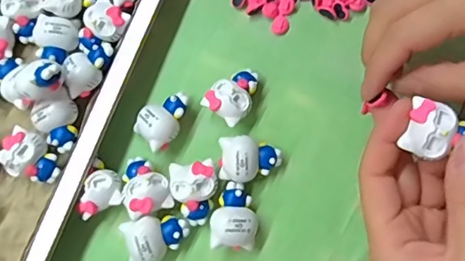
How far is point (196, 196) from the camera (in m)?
0.269
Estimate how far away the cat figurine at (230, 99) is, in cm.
29.1
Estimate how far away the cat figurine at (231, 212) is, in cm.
27.5
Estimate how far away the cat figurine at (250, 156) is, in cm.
28.1
